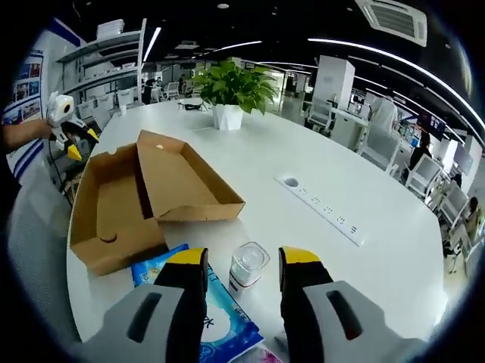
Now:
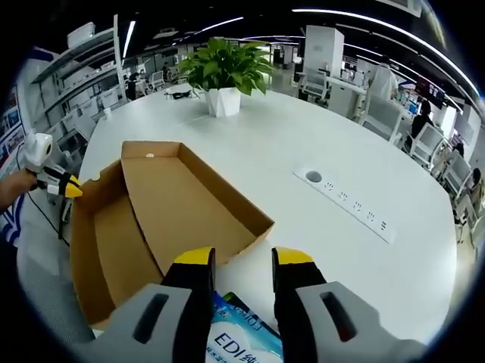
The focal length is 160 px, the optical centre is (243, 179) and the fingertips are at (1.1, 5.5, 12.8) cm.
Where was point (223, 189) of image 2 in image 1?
[213, 179]
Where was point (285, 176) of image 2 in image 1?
[266, 179]
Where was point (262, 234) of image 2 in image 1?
[233, 208]
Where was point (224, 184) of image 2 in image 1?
[214, 176]
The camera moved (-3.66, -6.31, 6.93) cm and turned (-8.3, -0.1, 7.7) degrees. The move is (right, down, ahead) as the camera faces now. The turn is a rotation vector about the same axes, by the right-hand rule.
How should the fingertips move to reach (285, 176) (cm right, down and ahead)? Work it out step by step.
In image 1: (266, 179)
Lens distortion: small
With the camera's turn undone = (266, 179) rotated by (8.3, 0.1, -7.7) degrees = (265, 153)
Parallax in y = 153 - 176 = -23 px
Pixels from centre = 153 - 179 = -26 px
Depth = (focal length * move down - pixels from centre * move ahead) / parallax = (160 * (-6.31) - (-26) * 6.93) / (-23) = (-1009.6 - (-180.18)) / (-23) = -829.42 / (-23) = 36.1 cm
Right of the camera: about 9.7 cm
Down from the camera: about -0.6 cm
Offset = (right, down, depth) - fingertips = (9.7, -0.6, 36.1) - (1.1, 5.5, 12.8) = (8.6, -6.1, 23.3) cm
Between the fingers? no
